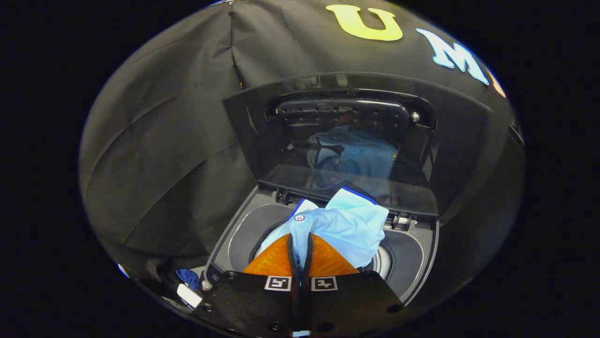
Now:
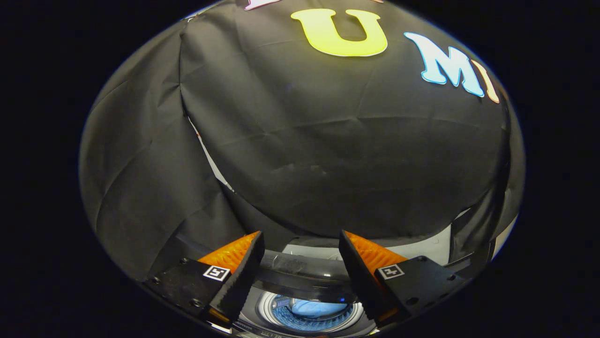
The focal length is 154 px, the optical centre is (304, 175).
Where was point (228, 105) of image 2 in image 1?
[272, 63]
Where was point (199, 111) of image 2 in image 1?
[247, 66]
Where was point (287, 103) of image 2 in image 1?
[323, 66]
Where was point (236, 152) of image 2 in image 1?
hidden
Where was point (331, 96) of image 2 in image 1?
[359, 65]
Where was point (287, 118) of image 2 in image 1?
[321, 78]
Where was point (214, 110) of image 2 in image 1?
[260, 66]
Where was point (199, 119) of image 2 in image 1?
[245, 71]
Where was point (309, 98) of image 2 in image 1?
[341, 64]
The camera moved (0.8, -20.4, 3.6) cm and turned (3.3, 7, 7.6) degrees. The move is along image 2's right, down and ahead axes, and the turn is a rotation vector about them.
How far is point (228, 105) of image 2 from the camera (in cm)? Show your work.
In image 1: (272, 63)
Lens distortion: too large to triangulate
Estimated depth ≈ 43.7 cm
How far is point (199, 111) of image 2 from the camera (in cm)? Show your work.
In image 1: (247, 66)
Lens distortion: too large to triangulate
Estimated depth ≈ 41.1 cm
